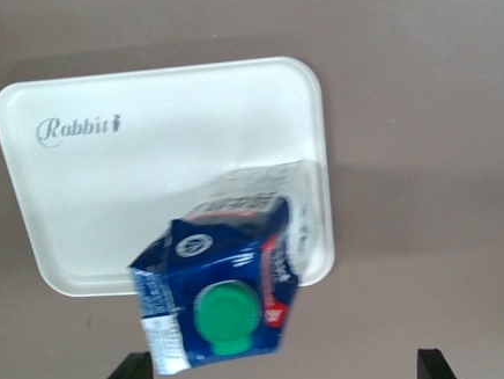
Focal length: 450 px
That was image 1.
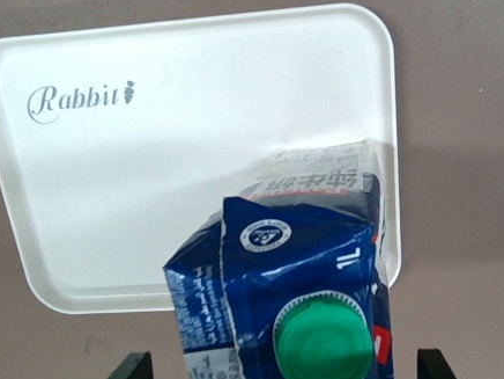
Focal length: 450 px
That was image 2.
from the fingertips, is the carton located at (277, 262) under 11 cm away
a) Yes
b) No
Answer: a
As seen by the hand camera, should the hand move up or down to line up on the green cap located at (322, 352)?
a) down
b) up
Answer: b
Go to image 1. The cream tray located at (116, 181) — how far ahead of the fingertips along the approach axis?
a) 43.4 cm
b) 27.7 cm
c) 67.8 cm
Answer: b
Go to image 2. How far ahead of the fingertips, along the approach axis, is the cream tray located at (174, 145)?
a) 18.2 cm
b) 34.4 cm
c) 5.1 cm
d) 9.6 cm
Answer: a
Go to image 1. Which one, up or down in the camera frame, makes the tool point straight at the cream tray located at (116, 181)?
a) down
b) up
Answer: b
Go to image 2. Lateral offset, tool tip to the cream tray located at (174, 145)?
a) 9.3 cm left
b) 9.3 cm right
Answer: a
